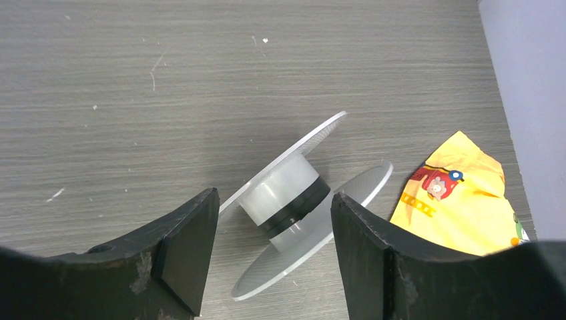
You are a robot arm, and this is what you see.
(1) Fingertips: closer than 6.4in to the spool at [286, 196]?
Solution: yes
